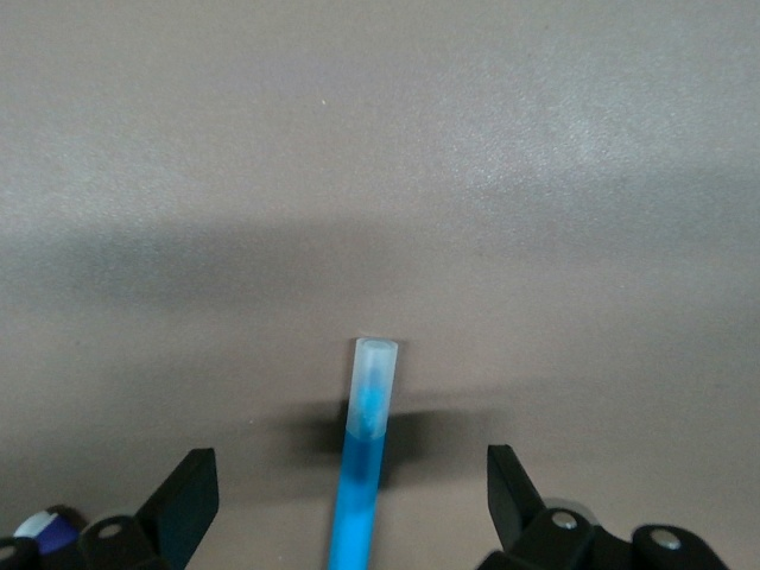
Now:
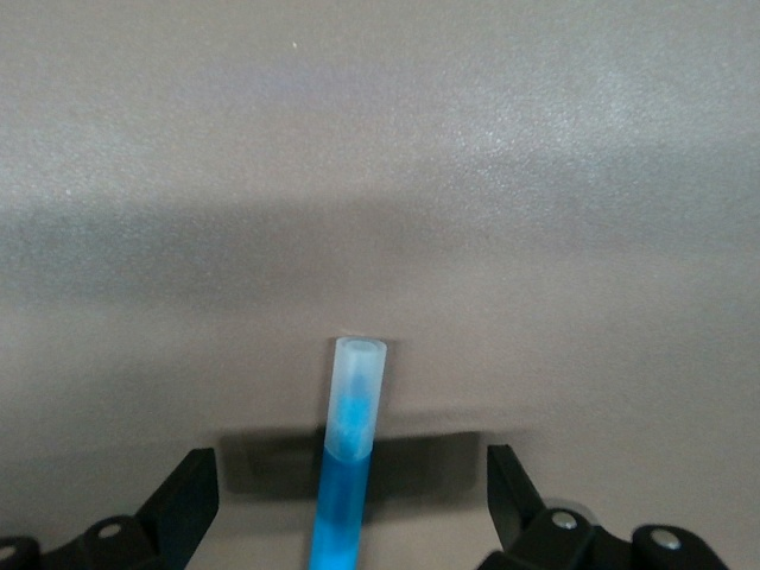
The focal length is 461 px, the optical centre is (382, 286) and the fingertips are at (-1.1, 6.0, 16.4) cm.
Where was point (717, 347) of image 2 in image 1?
[678, 346]
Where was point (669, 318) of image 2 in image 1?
[634, 322]
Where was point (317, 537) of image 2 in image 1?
[340, 503]
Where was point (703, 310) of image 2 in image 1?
[663, 315]
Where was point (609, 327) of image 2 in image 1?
[584, 329]
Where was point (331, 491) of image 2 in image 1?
[352, 464]
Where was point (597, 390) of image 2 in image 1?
[577, 382]
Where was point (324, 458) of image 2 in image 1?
[346, 437]
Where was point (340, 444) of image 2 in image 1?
[359, 426]
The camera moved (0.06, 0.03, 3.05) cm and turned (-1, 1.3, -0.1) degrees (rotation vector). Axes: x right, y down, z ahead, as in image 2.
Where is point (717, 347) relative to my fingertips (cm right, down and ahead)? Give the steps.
In image 1: (678, 346)
Lens distortion: small
Corrected for the turn = (678, 346) rotated by (1, -1.3, 0.1) degrees = (663, 338)
Disparity in x = 663 - 717 = -54 px
Pixels from centre = 663 - 382 = 281 px
Depth = (focal length * move right - pixels from centre * move ahead) / disparity = (461 * 0.06 - 281 * 3.05) / (-54) = (27.66 - 857.05) / (-54) = -829.39 / (-54) = 15.4 cm
Right of the camera = (x - centre x) * depth / focal length = (717 - 382) * 15.4 / 461 = 11.2 cm
Down from the camera = (y - centre y) * depth / focal length = (347 - 286) * 15.4 / 461 = 2.0 cm
From the fingertips = (right, down, depth) - fingertips = (11.2, 2.0, 15.4) - (-1.1, 6.0, 16.4) = (12.3, -4.0, -1.0) cm
Would closing now pinch that exact spot? no
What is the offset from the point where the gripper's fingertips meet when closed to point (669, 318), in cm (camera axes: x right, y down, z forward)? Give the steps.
In image 1: (634, 322)
Lens distortion: small
Corrected for the turn = (634, 322) rotated by (1, -1.3, 0.1) degrees = (620, 314)
Disparity in x = 620 - 669 = -49 px
Pixels from centre = 620 - 382 = 238 px
Depth = (focal length * move right - pixels from centre * move ahead) / disparity = (461 * 0.06 - 238 * 3.05) / (-49) = (27.66 - 725.9) / (-49) = -698.24 / (-49) = 14.2 cm
Right of the camera = (x - centre x) * depth / focal length = (669 - 382) * 14.2 / 461 = 8.8 cm
Down from the camera = (y - centre y) * depth / focal length = (318 - 286) * 14.2 / 461 = 1.0 cm
From the fingertips = (right, down, depth) - fingertips = (8.8, 1.0, 14.2) - (-1.1, 6.0, 16.4) = (9.9, -5.0, -2.2) cm
Would closing now pinch that exact spot? no
